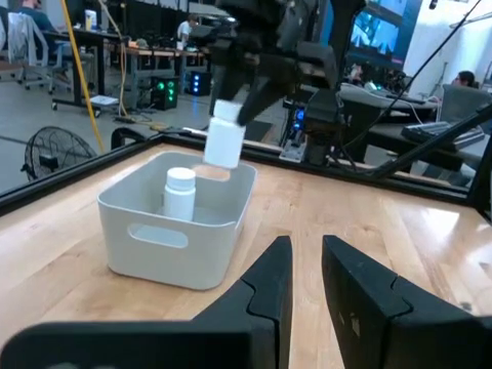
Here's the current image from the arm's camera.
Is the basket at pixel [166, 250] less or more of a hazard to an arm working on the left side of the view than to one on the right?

More

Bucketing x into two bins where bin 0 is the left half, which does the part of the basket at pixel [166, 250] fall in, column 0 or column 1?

Column 0

